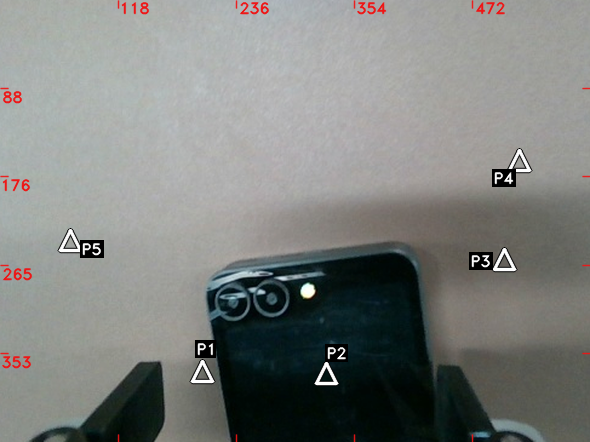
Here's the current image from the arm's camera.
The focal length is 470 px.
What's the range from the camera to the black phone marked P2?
15 cm
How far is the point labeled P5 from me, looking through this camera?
18 cm
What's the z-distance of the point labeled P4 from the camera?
15 cm
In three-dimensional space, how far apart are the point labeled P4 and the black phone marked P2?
9 cm
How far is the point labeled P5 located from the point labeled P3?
16 cm
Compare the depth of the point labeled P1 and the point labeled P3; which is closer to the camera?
the point labeled P3
